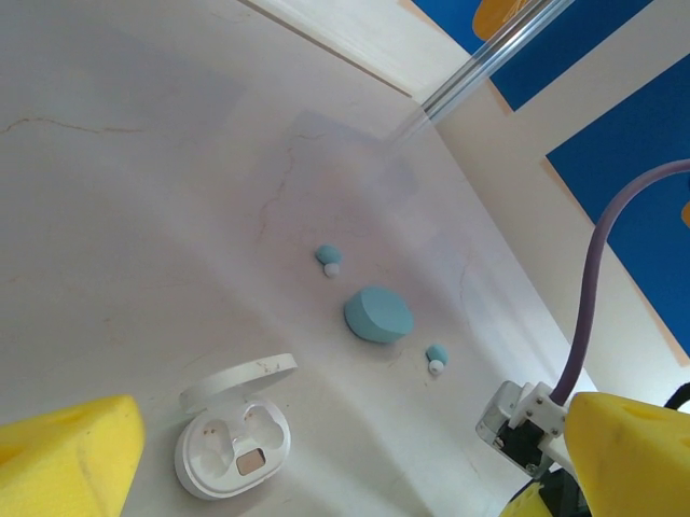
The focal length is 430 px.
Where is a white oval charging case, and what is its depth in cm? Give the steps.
Position in the image: (233, 446)
Endpoints: (229, 496), (238, 366)
Apparent span = √((238 - 229)² + (496 - 366)²) = 130 px
Real span ≈ 5.9 cm
Distance from the camera = focal length · real span / apparent span = 430 · 5.9 / 130 = 19.5 cm
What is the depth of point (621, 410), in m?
0.078
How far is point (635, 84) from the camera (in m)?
0.699
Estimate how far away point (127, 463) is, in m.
0.089
